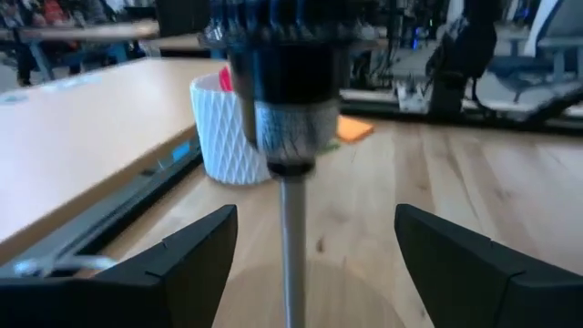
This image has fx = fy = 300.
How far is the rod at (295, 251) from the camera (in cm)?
13.0
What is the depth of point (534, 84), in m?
2.201
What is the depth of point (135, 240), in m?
0.298
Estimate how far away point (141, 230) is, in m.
0.308
